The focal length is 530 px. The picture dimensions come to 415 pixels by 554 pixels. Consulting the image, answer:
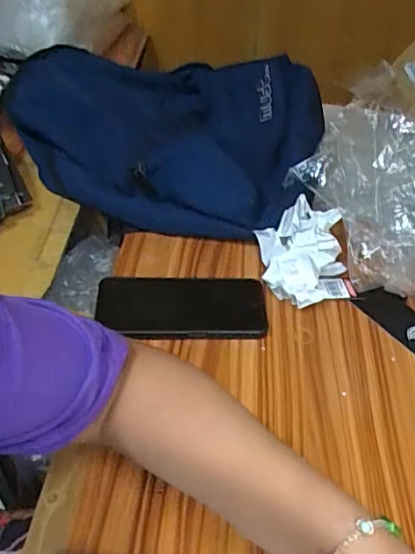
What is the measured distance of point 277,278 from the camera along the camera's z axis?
0.57m

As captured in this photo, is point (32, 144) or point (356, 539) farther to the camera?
point (32, 144)

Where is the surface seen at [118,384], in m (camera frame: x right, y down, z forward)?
(-0.058, 0.070, 0.349)

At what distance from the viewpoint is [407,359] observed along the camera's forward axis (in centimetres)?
52.7

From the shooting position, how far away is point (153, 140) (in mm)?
658

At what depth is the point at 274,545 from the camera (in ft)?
0.94

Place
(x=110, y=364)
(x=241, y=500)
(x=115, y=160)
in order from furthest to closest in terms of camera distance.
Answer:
(x=115, y=160) > (x=110, y=364) > (x=241, y=500)

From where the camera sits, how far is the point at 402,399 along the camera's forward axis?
1.617 feet

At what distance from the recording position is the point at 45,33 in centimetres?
88.9

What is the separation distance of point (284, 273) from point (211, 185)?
0.13 m

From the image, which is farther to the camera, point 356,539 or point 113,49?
point 113,49

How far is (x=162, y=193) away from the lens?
0.62 meters

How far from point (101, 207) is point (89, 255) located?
0.245 feet

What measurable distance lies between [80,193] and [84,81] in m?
0.21

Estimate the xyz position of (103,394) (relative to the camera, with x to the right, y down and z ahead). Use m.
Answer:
(-0.065, 0.074, 0.337)

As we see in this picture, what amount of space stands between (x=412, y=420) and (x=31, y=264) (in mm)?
418

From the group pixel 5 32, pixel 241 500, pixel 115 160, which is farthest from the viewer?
pixel 5 32

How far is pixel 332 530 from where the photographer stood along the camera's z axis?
0.25 m

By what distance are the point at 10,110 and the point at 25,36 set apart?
23.0cm

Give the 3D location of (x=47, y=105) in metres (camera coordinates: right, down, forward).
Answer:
(-0.223, -0.240, 0.763)

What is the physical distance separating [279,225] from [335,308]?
0.367 feet

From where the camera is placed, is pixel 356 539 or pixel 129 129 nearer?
pixel 356 539

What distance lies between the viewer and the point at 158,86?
79.9cm
